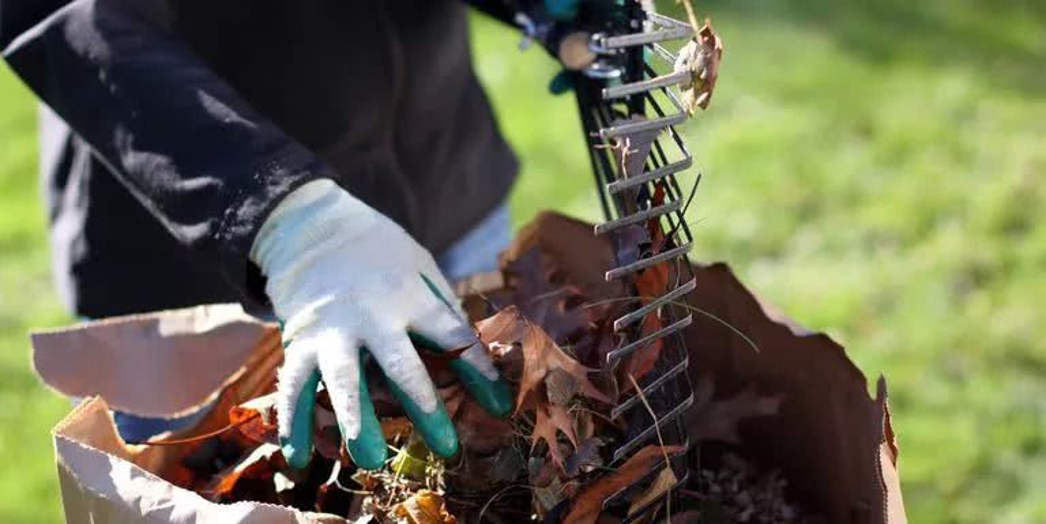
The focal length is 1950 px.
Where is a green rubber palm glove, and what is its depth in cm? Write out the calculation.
Pixel: (360, 316)
Edges: (294, 191), (439, 455)
Span in pixels = √((439 − 294)² + (455 − 191)²) = 301 px
Real span ≈ 19.9 cm
Depth = focal length × real span ÷ span in pixels = 1950 × 19.9 ÷ 301 = 128.9 cm
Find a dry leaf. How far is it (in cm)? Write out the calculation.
Pixel: (534, 355)
Edges: (486, 319), (606, 402)
Span in pixels = √((606 − 486)² + (402 − 319)²) = 146 px
Real span ≈ 9.2 cm
Depth = focal length × real span ÷ span in pixels = 1950 × 9.2 ÷ 146 = 122.9 cm
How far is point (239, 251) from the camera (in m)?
1.344
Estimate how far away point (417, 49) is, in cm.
170.9
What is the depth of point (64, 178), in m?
1.663
